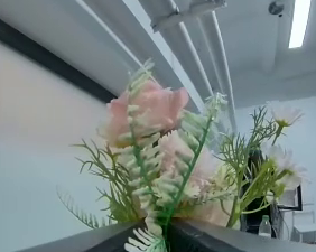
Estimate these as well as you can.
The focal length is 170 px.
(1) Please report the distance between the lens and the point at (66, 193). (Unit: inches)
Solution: 34 in
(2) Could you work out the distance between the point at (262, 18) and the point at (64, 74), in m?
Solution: 2.77 m
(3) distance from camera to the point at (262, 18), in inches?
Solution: 83 in
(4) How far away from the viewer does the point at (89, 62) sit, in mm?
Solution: 948 mm
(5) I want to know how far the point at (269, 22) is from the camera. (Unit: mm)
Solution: 2118 mm
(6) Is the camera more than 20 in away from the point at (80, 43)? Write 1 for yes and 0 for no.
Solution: 1
